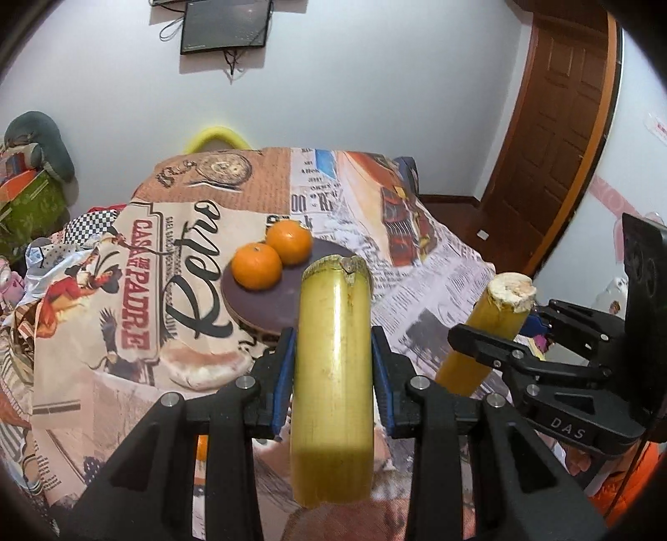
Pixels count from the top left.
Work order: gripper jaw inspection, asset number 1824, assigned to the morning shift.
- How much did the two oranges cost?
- The photo can't tell me what the oranges cost.
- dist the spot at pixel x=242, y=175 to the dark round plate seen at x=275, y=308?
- 0.354 m
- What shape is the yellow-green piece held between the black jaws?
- A long, upright cylinder
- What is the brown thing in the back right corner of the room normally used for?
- Closing off or entering a room
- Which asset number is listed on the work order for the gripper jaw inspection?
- The work order lists asset number 1824.
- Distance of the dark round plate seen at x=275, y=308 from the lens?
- 0.294 m
